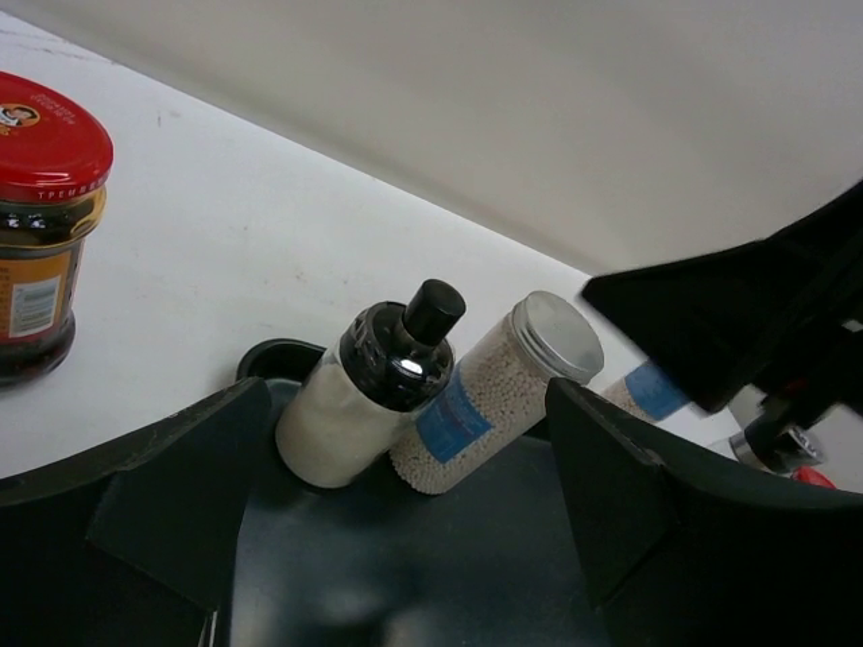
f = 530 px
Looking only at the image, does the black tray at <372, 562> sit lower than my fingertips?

yes

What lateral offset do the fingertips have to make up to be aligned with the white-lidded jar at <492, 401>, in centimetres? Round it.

right 4 centimetres

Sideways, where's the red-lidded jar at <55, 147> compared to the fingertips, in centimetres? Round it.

left 13 centimetres

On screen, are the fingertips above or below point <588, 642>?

above

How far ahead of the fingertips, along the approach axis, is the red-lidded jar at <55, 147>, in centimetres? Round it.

around 9 centimetres

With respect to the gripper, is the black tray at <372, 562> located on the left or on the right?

left

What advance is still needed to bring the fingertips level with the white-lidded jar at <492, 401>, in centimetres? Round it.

around 7 centimetres

